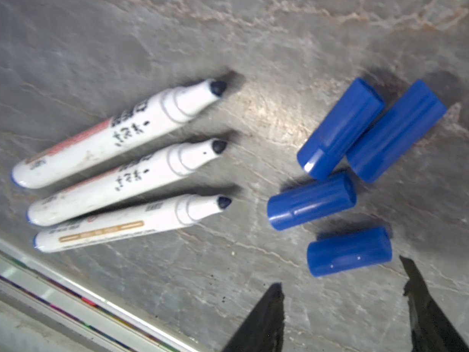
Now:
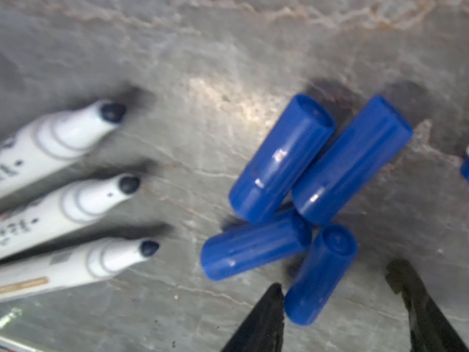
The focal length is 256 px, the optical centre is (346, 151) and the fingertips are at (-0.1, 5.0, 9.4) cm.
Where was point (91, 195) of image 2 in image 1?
[190, 152]
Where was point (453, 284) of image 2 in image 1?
out of view
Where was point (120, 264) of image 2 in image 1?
[201, 213]
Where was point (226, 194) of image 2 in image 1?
[292, 158]
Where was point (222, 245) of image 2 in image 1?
[285, 200]
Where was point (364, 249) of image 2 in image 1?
[398, 215]
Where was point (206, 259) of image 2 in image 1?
[272, 211]
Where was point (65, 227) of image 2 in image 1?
[168, 177]
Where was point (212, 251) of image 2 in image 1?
[276, 204]
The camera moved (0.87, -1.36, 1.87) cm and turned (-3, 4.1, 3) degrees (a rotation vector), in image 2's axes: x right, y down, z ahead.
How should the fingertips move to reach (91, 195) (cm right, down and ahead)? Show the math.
Same point in image 1: (190, 152)
Lens distortion: small
Corrected for the turn = (190, 152) rotated by (3, -4.1, -3) degrees = (164, 147)
Shift in x = 164 - 91 = 73 px
Pixels from centre = 164 - 346 = -182 px
Depth = (focal length × move right - pixels from centre × move ahead) / shift = (256 × 0.87 - (-182) × 1.87) / 73 = (222.72 - (-340.34)) / 73 = 563.06 / 73 = 7.7 cm
Right of the camera = (x - centre x) × depth / focal length = (91 - 346) × 7.7 / 256 = -7.7 cm
Down from the camera = (y - centre y) × depth / focal length = (195 - 151) × 7.7 / 256 = 1.3 cm
From the fingertips = (right, down, depth) - fingertips = (-7.7, 1.3, 7.7) - (-0.1, 5.0, 9.4) = (-7.6, -3.7, -1.7) cm
Between the fingers? no
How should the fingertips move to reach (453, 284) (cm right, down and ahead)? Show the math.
Same point in image 1: out of view, so can't triangulate
Depth by eye ≈ 9.2 cm
Right of the camera ≈ 3.8 cm
Down from the camera ≈ 4.5 cm
From the fingertips = (right, down, depth) - fingertips = (3.8, 4.5, 9.2) - (-0.1, 5.0, 9.4) = (3.9, -0.5, -0.2) cm
Between the fingers? maybe
